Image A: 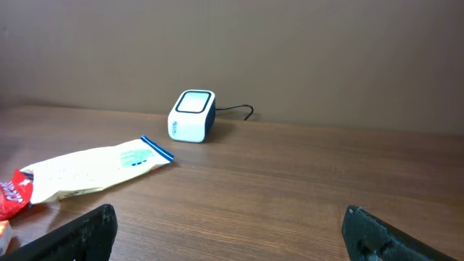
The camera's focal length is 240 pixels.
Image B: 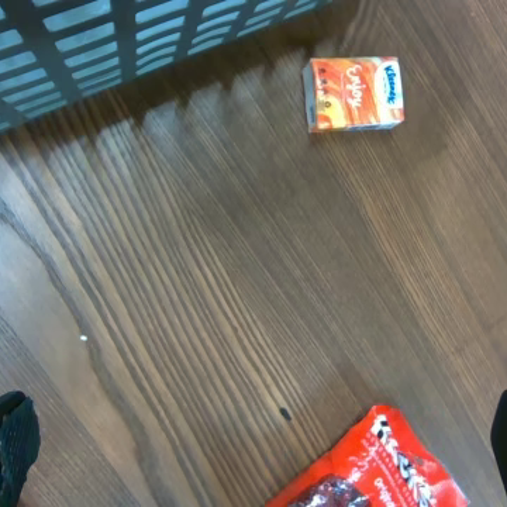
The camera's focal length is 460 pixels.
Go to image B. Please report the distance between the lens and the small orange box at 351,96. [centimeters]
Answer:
34.6 cm
